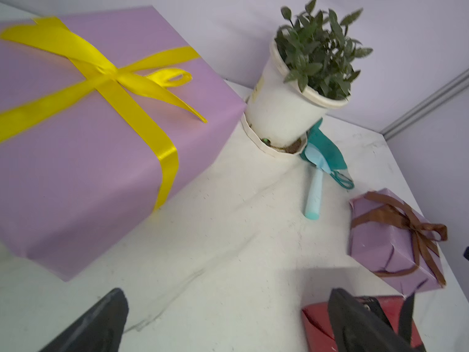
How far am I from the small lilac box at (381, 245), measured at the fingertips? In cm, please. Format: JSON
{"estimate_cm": 36.3}
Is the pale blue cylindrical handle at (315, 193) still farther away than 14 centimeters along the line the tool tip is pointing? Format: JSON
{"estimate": true}
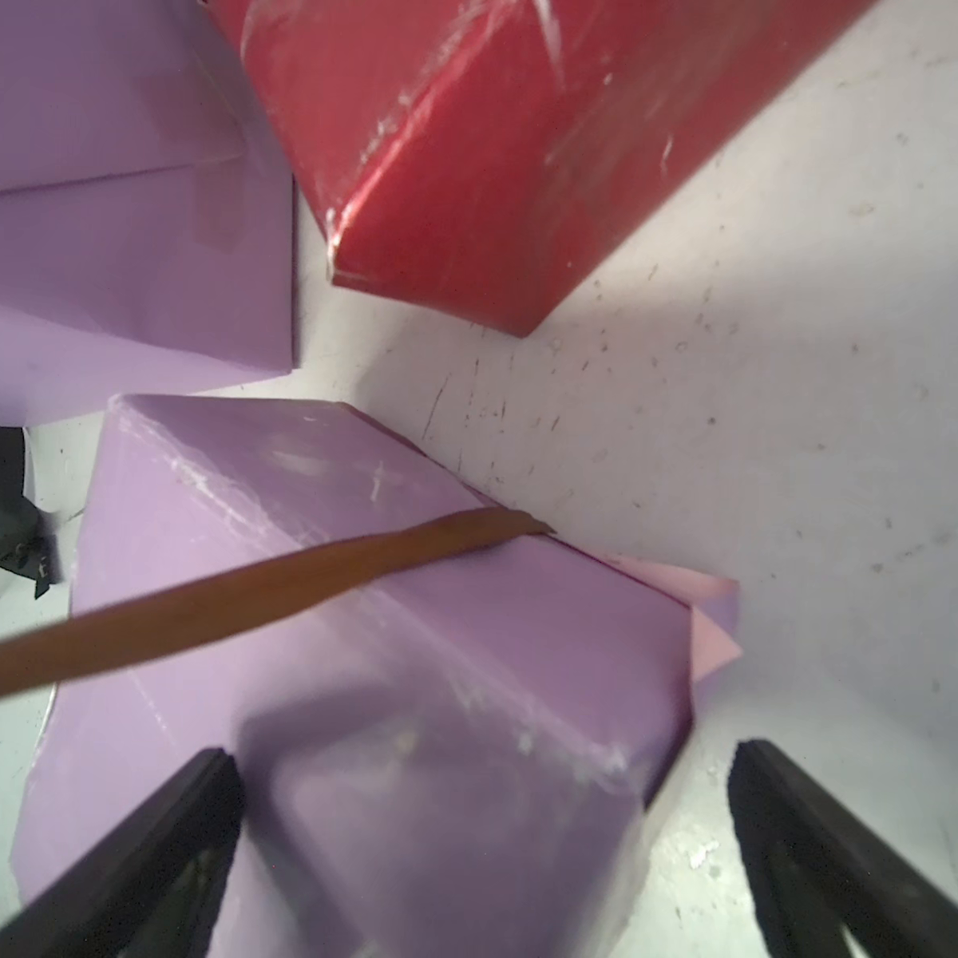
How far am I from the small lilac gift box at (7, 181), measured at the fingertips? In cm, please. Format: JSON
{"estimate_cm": 17.0}
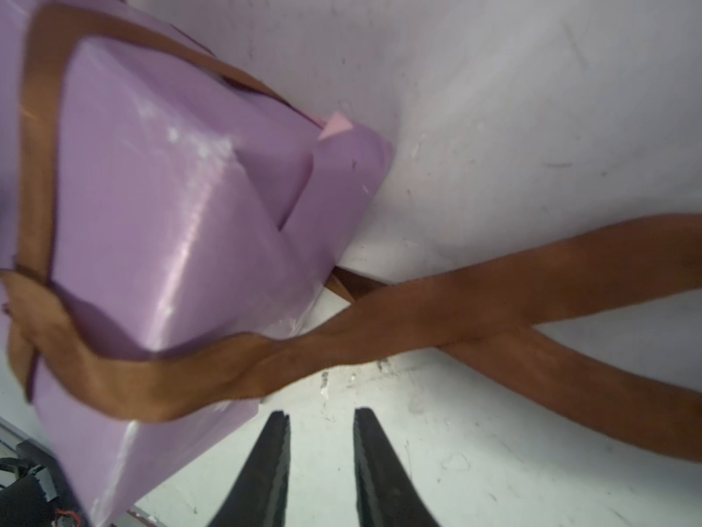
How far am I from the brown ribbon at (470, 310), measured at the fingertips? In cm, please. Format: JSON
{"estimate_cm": 6.2}
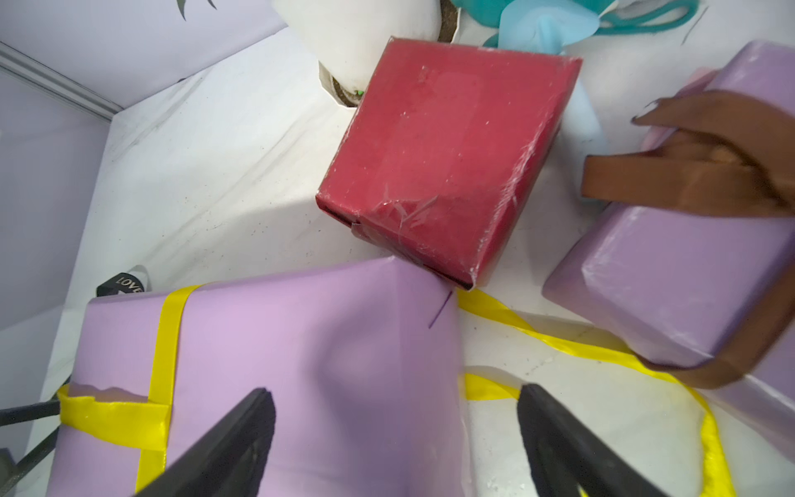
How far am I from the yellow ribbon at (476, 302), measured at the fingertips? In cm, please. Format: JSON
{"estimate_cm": 14.3}
